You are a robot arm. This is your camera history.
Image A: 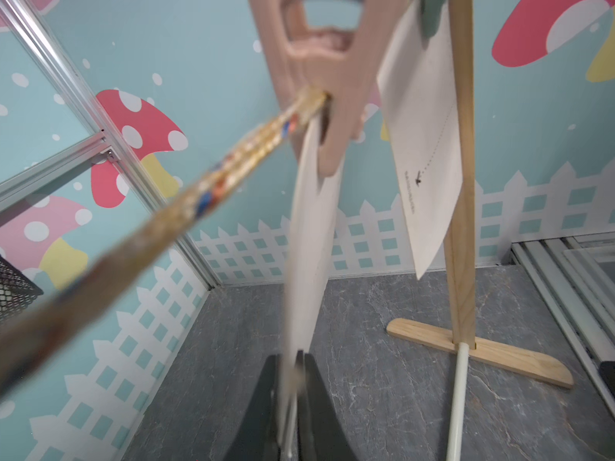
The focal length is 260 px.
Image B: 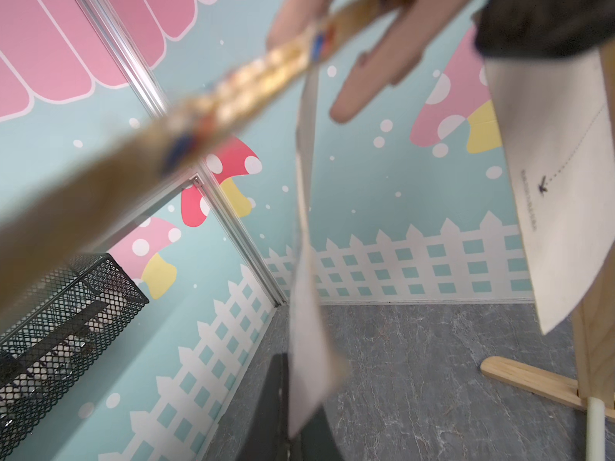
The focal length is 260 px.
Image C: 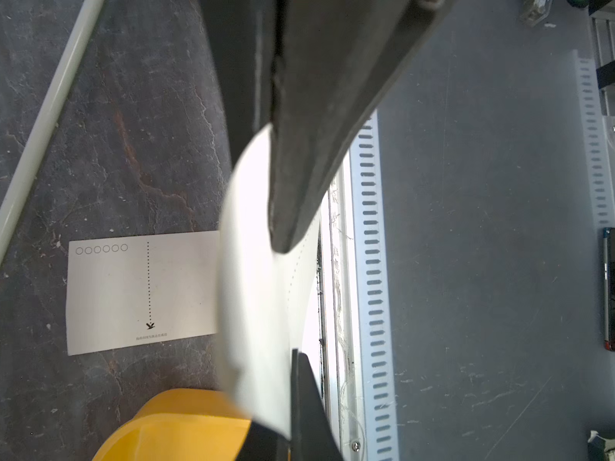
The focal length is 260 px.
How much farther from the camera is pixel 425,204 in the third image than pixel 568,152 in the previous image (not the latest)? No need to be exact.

0.19 m.

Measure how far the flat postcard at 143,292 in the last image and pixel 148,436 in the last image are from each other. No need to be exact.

0.13 m.

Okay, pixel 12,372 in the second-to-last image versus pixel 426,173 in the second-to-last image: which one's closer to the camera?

Pixel 12,372 in the second-to-last image.

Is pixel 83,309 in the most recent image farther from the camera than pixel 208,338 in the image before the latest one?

No.

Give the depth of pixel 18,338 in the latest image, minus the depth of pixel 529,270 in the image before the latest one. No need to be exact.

0.06 m.

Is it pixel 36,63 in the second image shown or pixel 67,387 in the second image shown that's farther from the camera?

Pixel 36,63 in the second image shown.

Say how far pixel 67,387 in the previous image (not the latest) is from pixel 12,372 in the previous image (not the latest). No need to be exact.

0.06 m.

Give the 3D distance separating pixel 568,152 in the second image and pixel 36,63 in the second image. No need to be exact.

0.67 m.

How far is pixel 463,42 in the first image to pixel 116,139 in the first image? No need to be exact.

0.61 m.

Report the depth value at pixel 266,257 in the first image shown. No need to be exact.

0.66 m.

